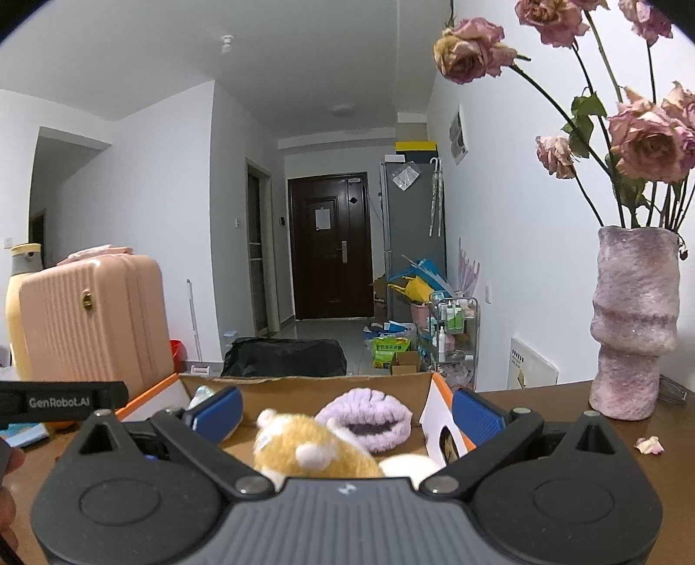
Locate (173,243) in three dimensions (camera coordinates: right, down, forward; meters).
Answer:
(-1.578, -0.635, 2.556)

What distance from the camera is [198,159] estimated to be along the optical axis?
2.40 m

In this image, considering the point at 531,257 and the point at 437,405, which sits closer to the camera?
the point at 437,405

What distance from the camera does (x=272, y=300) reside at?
4.04 meters

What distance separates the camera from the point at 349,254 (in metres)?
4.67

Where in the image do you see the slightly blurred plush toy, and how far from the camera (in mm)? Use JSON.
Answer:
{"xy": [313, 452], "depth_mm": 180}

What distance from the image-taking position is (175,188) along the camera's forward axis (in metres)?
2.46

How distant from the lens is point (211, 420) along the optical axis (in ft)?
0.33

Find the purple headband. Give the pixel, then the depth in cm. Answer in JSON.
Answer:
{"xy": [369, 420], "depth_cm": 31.3}

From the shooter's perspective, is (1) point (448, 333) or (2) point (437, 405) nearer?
(2) point (437, 405)

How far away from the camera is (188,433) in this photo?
0.241ft

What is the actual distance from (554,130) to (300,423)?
105.9cm

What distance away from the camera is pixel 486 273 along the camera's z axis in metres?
1.64

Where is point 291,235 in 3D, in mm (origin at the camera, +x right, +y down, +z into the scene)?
(-859, -1174, 4702)

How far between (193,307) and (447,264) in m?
2.29

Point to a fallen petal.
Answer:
[650, 446]

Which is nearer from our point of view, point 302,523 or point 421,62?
point 302,523

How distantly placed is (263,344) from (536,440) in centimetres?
122.3

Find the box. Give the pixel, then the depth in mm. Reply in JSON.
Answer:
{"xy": [304, 386], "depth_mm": 368}

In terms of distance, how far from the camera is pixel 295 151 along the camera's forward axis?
14.215 ft

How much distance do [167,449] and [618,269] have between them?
431 millimetres
